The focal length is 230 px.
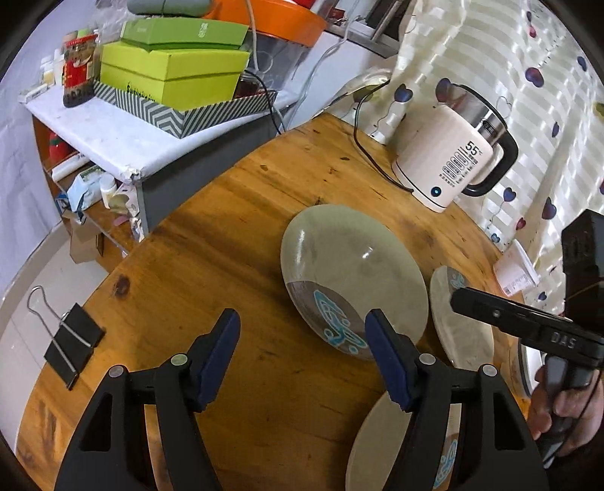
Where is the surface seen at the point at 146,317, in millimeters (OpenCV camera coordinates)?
(-97, 40, 119)

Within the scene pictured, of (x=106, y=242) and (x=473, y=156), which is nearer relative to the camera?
(x=473, y=156)

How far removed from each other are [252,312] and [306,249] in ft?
0.21

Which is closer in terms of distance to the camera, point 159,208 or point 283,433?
point 283,433

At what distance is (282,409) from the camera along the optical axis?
0.394 ft

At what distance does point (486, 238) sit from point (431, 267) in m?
0.42

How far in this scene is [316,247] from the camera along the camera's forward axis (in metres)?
0.19

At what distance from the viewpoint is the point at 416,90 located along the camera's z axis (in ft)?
1.20

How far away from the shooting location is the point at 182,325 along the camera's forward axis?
127mm

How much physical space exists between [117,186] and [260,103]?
373 mm

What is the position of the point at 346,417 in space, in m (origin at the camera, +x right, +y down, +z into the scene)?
(0.032, 0.114, 0.129)

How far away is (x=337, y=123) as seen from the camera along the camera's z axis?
0.45 m

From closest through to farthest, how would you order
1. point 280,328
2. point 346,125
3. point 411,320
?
point 280,328, point 411,320, point 346,125

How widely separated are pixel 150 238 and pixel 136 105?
8.93 inches

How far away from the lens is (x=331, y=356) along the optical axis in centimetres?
15.4

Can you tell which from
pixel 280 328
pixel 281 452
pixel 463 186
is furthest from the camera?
pixel 463 186

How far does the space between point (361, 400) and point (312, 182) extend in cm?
22.9

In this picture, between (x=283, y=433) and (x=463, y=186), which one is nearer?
(x=283, y=433)

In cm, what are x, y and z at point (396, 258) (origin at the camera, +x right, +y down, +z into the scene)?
(9.8, 0.5, 22.3)

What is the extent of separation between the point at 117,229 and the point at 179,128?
1.080ft

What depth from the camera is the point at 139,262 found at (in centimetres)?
13.5

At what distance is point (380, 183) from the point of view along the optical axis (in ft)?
1.13

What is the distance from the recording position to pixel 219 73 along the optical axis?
0.24 meters
